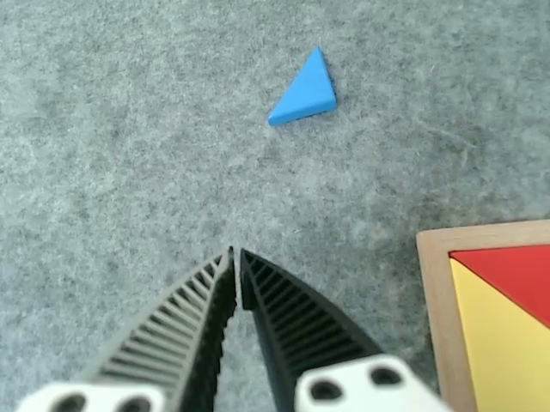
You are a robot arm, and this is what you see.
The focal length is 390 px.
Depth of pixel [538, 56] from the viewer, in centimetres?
Maybe 16.8 centimetres.
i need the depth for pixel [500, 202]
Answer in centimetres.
Roughly 15.8 centimetres from the viewpoint.
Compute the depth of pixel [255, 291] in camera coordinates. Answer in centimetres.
10.8 centimetres from the camera.
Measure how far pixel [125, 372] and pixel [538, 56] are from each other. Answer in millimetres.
approx 197 millimetres
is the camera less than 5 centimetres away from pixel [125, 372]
nope
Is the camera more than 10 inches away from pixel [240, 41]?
nope
